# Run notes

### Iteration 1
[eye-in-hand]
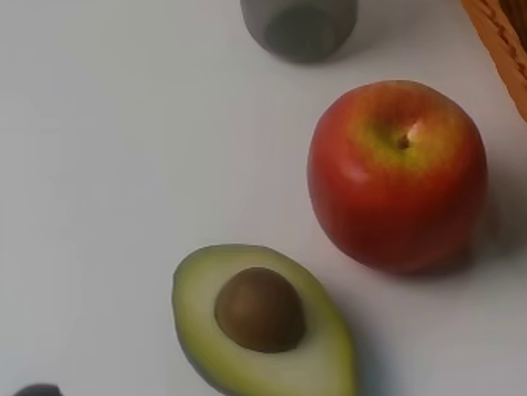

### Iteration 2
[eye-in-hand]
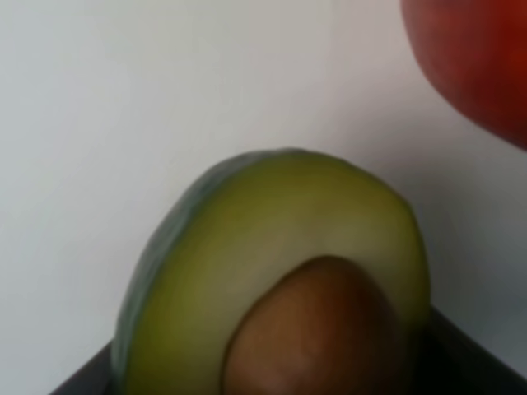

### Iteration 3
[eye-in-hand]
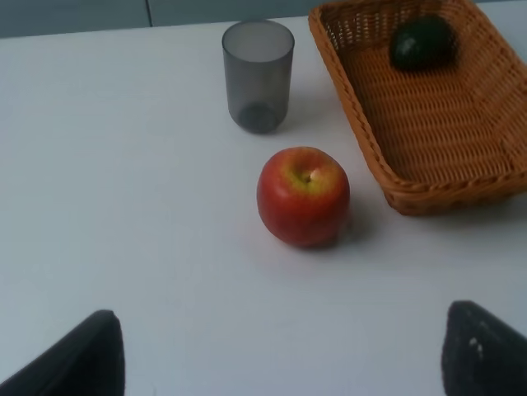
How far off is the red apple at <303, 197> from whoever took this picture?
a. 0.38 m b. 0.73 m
a. 0.38 m

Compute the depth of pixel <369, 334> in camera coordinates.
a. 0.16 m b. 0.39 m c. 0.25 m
b. 0.39 m

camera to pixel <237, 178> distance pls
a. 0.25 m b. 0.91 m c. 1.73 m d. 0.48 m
d. 0.48 m

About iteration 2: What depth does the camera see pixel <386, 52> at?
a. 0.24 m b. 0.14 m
b. 0.14 m

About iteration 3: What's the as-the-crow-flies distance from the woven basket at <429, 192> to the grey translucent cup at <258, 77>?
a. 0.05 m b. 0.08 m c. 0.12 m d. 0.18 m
d. 0.18 m

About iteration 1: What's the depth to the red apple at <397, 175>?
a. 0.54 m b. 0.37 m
b. 0.37 m

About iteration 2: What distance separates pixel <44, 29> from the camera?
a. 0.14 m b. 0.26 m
a. 0.14 m

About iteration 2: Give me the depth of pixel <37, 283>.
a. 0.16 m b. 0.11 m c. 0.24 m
a. 0.16 m

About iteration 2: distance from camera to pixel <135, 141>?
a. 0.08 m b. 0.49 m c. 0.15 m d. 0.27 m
c. 0.15 m

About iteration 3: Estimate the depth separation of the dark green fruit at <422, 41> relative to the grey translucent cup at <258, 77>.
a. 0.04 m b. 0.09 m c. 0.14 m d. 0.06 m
b. 0.09 m

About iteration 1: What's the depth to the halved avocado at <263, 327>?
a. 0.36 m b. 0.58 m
a. 0.36 m

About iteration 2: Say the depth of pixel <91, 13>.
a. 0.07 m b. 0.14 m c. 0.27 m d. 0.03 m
b. 0.14 m

